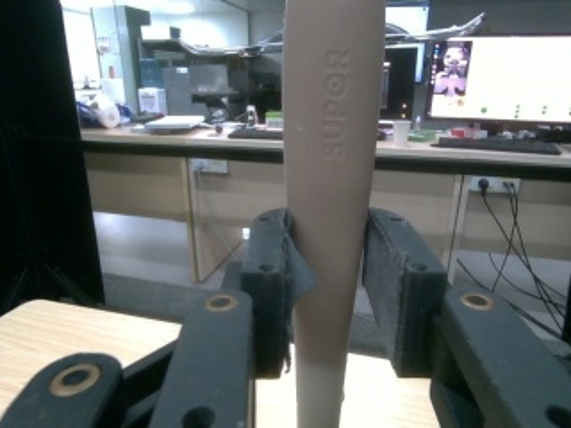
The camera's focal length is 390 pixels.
**I'm checking: the lit monitor at 509,75 further than 3 m from the camera?**
no

**Could you work out the distance between the spot at pixel 177,364 and the spot at pixel 159,325? Reply in plain English.**
~0.61 m

